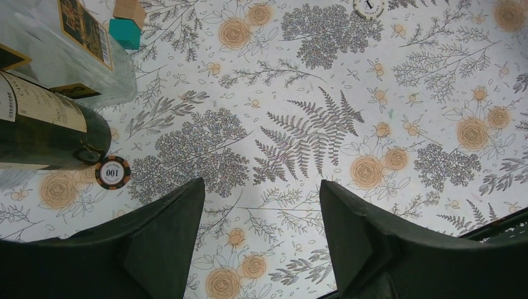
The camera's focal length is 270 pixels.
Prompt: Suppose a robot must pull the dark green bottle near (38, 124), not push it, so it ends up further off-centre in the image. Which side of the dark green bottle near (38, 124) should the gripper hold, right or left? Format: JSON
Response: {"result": "left"}

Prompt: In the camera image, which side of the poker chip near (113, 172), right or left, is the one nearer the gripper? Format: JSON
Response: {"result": "right"}

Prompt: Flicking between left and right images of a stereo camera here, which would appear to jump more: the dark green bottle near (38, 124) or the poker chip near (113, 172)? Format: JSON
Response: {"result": "the dark green bottle"}

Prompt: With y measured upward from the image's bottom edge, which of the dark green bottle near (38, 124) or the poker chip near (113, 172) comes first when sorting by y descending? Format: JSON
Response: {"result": "the dark green bottle"}

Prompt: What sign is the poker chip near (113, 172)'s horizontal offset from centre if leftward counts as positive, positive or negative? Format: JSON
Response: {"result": "positive"}

